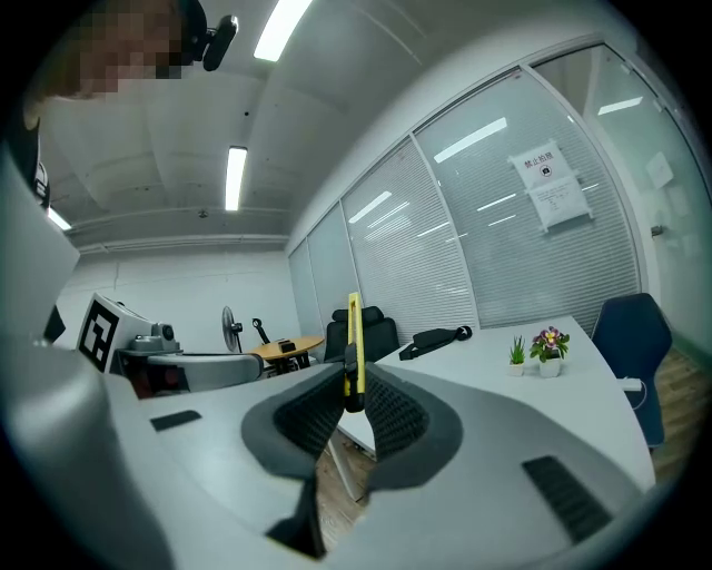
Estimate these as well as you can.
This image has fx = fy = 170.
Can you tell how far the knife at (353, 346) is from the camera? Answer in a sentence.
It's roughly 0.4 feet from the lens.
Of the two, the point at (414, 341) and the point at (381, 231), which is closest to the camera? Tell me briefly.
Going with the point at (414, 341).
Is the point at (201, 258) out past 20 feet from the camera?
No.
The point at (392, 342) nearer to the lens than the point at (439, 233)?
No.
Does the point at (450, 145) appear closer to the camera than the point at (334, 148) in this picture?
Yes.
